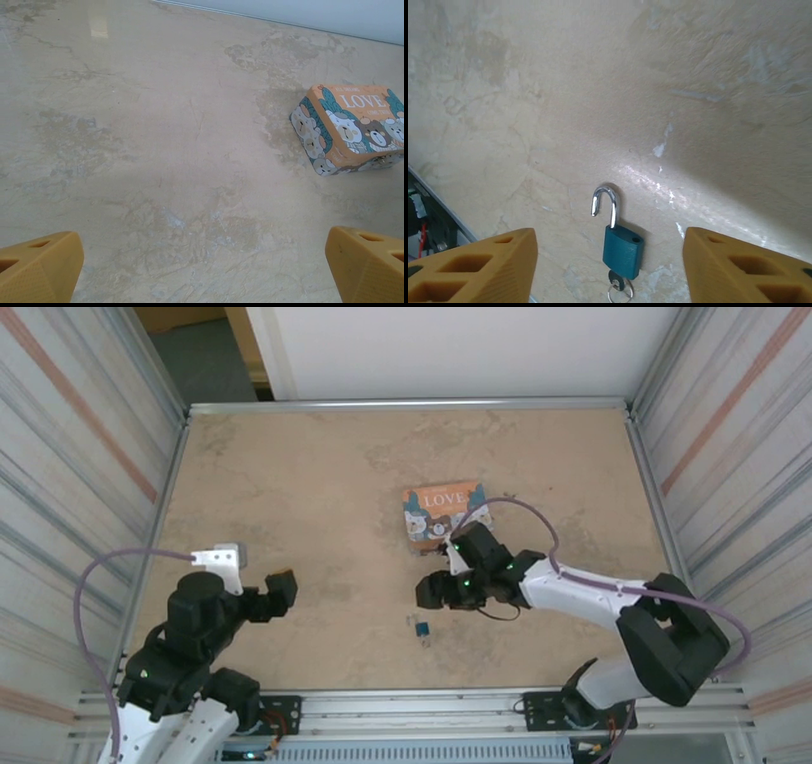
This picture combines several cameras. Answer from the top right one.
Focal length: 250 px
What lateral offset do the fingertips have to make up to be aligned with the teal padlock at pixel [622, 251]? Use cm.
Right by 0.7 cm.
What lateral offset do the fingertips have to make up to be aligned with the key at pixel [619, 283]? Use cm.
Right by 0.6 cm.
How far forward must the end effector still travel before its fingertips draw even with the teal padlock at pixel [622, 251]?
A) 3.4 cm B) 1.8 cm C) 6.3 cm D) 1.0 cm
A
